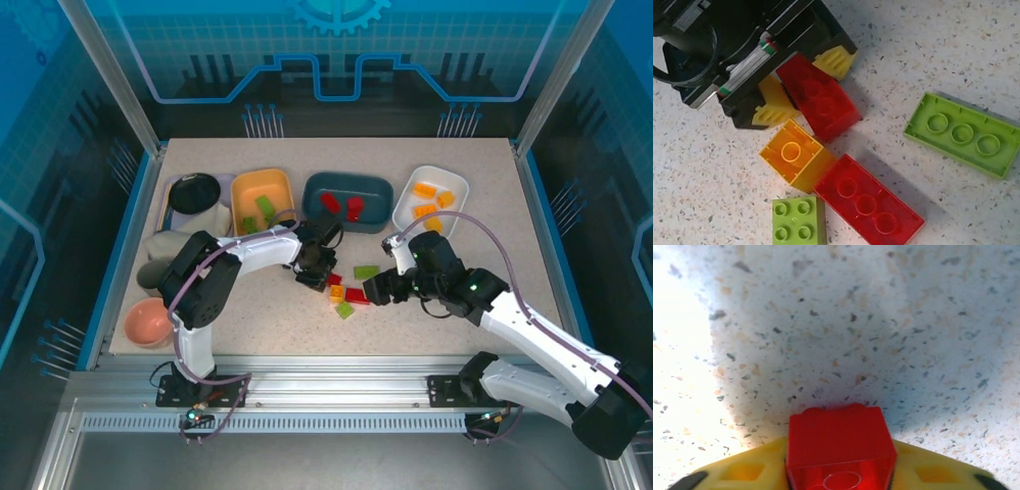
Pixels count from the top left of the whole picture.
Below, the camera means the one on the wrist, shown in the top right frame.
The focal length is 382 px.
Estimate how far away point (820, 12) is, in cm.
21.9
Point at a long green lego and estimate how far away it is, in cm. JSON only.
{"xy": [965, 132], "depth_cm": 23.3}
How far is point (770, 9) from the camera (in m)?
0.192
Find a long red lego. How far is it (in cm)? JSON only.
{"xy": [869, 204], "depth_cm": 23.1}
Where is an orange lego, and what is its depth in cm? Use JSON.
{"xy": [795, 152], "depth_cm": 23.9}
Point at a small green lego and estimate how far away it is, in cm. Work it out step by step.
Location: (799, 219)
Opposite edges: (773, 222), (824, 220)
Span in pixels = √((824 − 773)² + (222 − 220)²) = 51 px
True span ≈ 3.4 cm
Distance from the camera = focal length × true span / span in pixels = 382 × 3.4 / 51 = 25.5 cm
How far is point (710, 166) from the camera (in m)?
0.307
